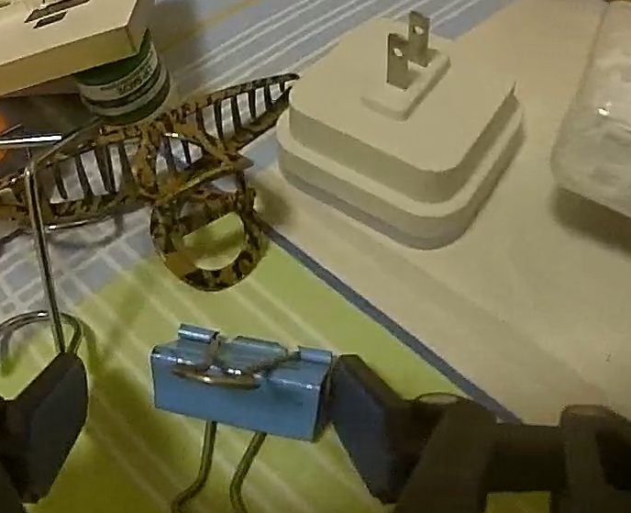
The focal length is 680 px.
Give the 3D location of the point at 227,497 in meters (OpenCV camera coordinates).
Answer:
(-0.020, 0.058, 0.157)

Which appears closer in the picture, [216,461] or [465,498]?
[465,498]

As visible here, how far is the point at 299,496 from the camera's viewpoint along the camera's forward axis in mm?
158

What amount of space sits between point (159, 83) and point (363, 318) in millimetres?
105

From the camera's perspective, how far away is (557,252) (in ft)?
0.648

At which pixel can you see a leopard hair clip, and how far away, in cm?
(155, 159), 19.6 cm

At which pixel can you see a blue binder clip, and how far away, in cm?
(237,386), 15.6 cm

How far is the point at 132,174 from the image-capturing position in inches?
7.83

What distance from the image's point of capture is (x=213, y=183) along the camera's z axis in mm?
204

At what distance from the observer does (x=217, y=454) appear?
16.4 cm

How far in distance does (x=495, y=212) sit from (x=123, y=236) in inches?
4.52

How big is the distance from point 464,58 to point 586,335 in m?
0.092

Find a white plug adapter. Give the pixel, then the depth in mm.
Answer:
(402, 149), 183 mm

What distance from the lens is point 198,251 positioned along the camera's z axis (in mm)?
198

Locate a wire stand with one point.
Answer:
(37,252)

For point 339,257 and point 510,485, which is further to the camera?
point 339,257

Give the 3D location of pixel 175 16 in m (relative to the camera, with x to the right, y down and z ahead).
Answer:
(-0.057, -0.099, 0.267)

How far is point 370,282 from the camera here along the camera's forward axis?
19.4 cm

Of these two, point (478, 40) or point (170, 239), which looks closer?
point (170, 239)

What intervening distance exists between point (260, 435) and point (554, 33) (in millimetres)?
198

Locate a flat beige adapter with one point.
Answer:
[54,20]

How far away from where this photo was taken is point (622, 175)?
157 mm
